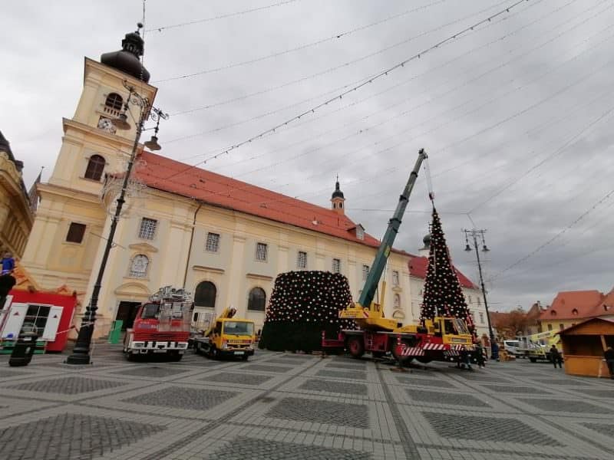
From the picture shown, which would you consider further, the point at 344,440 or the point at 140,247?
the point at 140,247

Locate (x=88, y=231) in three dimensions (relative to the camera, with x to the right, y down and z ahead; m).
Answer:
(-16.81, 0.15, 23.03)

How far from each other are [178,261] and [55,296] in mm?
10144

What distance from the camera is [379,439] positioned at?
4.35 metres

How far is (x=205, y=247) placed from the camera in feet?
81.8

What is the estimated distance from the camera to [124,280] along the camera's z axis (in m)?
20.7

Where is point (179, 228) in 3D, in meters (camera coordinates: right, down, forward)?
(-10.12, -0.15, 23.69)

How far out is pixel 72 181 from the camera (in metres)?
23.5

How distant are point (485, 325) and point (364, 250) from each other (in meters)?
33.7

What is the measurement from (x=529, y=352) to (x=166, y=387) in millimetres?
27437

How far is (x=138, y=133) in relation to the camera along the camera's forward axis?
39.2ft

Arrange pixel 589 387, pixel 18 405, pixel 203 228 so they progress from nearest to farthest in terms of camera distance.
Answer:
pixel 18 405 < pixel 589 387 < pixel 203 228

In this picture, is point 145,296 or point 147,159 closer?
point 145,296

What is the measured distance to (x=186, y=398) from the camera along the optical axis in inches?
245

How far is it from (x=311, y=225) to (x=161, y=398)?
2677 cm

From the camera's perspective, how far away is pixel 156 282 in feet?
71.8

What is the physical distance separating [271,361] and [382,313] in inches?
239

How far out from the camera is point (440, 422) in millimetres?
5340

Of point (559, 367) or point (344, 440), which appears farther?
point (559, 367)

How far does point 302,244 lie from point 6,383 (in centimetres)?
2454

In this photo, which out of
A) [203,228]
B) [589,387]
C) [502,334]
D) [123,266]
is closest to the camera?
[589,387]

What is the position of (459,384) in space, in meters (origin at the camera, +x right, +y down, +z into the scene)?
(5.06, 5.14, 9.94)

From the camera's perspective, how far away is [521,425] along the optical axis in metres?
5.47
